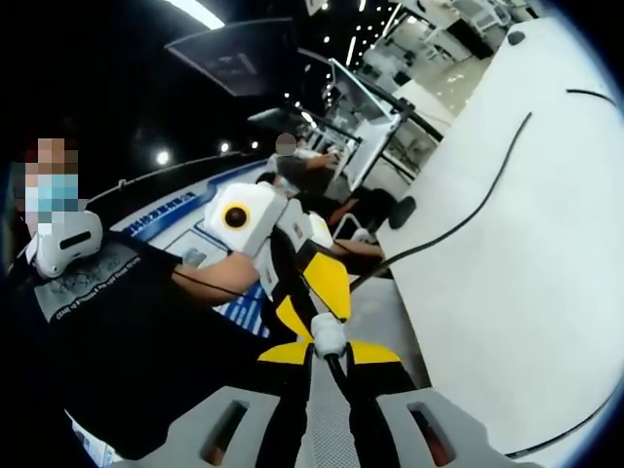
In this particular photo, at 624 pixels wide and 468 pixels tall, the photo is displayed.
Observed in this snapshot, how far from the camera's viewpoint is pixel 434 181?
1.450 ft

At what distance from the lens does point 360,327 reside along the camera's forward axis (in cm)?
33.1

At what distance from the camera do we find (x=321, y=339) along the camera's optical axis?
112 millimetres

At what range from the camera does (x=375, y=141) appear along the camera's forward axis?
1.830ft

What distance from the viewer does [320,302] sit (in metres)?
0.365

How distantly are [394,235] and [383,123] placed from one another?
1.194ft

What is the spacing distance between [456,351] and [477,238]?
0.172 meters

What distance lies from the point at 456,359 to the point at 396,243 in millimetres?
329

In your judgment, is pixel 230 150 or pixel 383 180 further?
pixel 230 150

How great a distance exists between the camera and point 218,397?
4.5cm

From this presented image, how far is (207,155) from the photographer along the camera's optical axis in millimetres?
2736

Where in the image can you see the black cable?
(337, 369)

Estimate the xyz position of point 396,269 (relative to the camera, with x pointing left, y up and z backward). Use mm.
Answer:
(-164, -59, -431)

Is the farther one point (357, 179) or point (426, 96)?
point (426, 96)

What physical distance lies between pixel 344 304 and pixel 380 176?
5.884 feet

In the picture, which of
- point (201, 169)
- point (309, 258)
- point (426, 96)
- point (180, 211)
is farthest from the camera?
point (201, 169)

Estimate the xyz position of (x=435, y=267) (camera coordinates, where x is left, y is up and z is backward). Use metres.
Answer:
(-0.199, -0.044, -0.321)

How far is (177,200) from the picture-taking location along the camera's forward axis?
1.972 m
